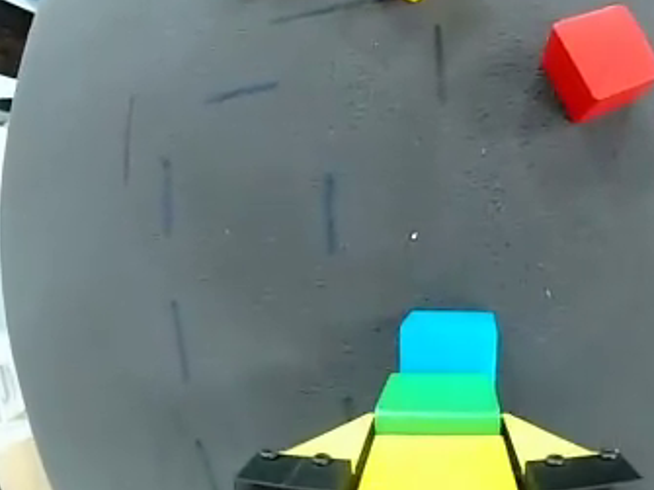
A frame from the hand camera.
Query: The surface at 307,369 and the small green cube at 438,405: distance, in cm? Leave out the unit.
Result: 7.8
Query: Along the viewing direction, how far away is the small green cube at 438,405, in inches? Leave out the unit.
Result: 3.8
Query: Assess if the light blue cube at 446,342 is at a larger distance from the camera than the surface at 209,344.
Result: nope
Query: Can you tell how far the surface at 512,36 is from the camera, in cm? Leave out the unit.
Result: 13.5
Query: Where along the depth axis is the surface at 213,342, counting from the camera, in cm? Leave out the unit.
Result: 18.0
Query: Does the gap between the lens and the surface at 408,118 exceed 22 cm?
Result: nope
